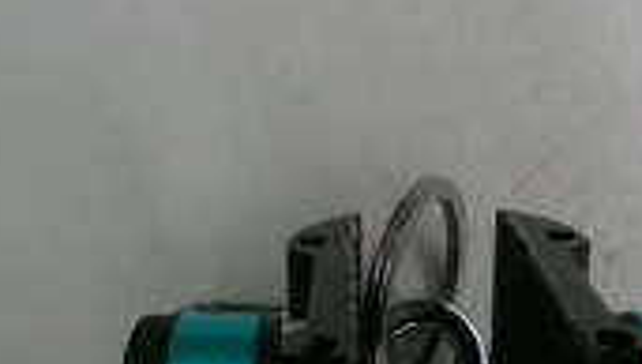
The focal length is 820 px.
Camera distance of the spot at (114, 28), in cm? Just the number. 12.2
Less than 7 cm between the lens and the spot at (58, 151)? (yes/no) No.
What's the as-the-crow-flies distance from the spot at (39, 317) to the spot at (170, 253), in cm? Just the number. 2.0
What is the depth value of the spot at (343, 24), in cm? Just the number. 12.5
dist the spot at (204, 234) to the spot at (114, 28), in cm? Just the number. 3.3
